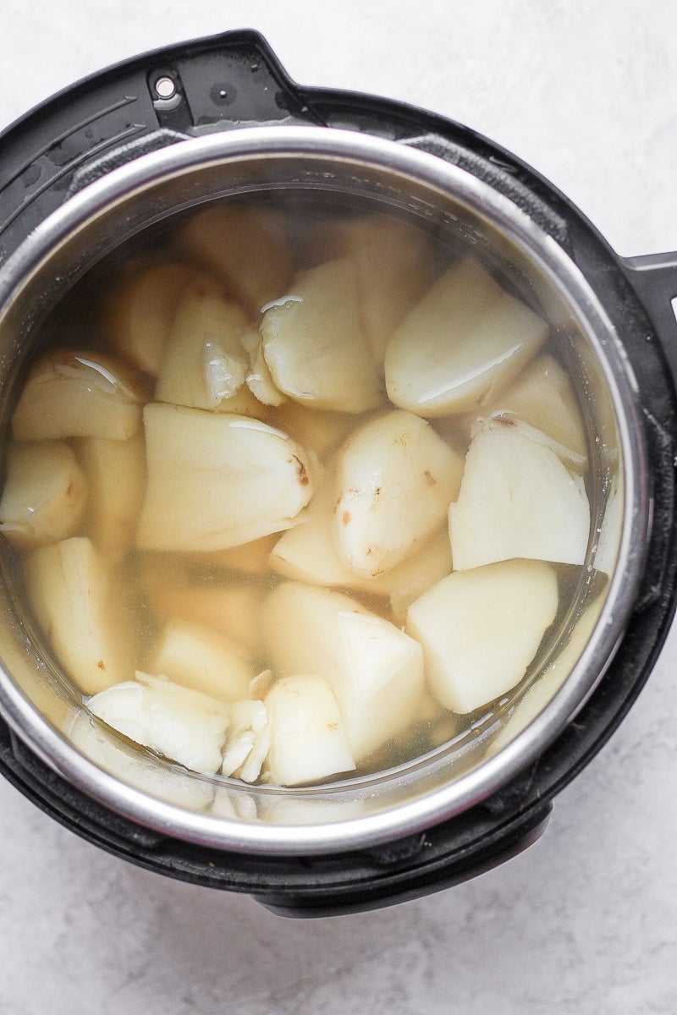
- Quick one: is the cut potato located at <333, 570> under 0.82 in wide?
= No.
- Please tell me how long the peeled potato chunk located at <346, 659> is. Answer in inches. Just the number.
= 2.8
